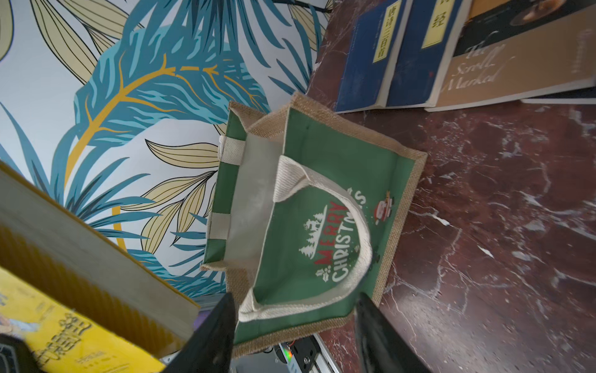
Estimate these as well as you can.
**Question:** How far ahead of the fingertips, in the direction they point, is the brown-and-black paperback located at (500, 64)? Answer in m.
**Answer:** 0.207 meters or so.

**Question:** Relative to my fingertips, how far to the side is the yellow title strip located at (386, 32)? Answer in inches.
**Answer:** About 6.3 inches right, I think.

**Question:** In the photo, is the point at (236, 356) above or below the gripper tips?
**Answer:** In the photo, the point at (236, 356) is below the gripper tips.

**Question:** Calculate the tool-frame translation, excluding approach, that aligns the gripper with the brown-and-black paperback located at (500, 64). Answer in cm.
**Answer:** You'd move 23.3 centimeters right and 9.4 centimeters up.

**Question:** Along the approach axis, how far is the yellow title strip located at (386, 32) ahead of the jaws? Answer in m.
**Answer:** 0.375 meters in the pointing direction.

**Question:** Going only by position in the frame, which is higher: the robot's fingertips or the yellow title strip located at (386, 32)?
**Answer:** The yellow title strip located at (386, 32) is higher in the frame.

